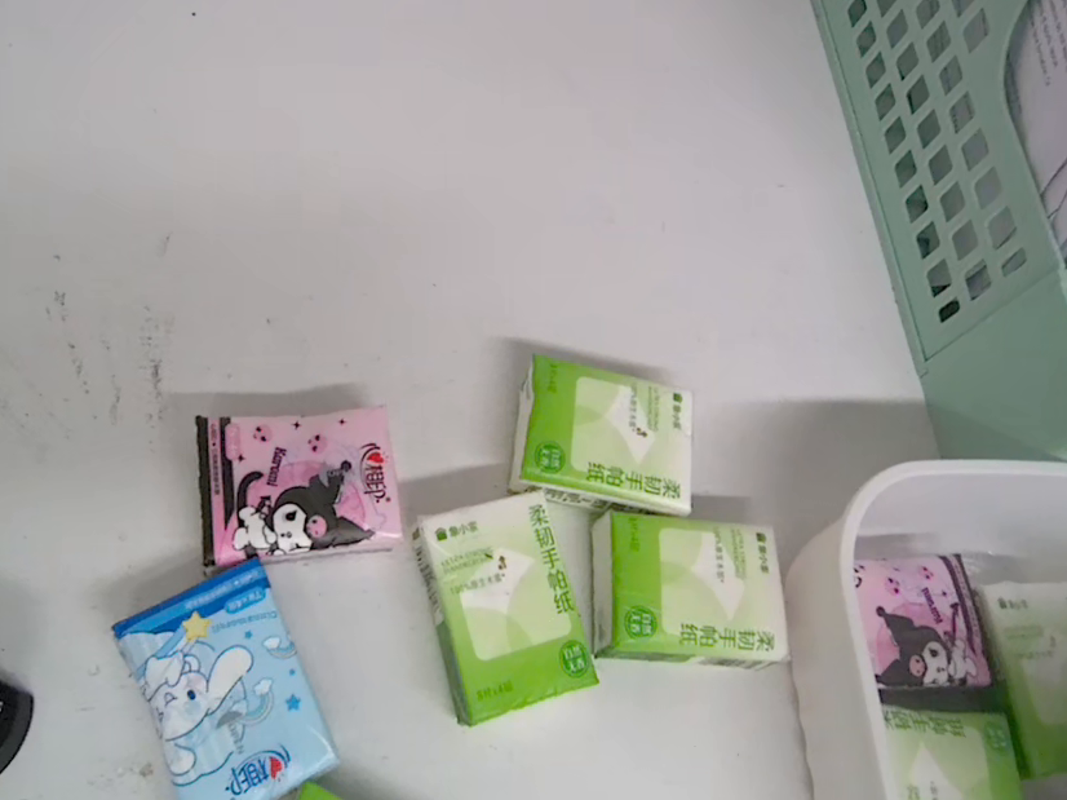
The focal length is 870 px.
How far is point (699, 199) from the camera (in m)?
0.46
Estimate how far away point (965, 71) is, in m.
0.42
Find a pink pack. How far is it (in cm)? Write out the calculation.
Location: (301, 491)
Endpoints: (201, 492), (396, 479)
Size in the image = √((396 − 201)² + (492 − 479)²) = 195 px
Physical size ≈ 7.1 cm
Depth = focal length × physical size ÷ size in the image = 870 × 7.1 ÷ 195 = 31.7 cm
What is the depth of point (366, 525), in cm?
32.8
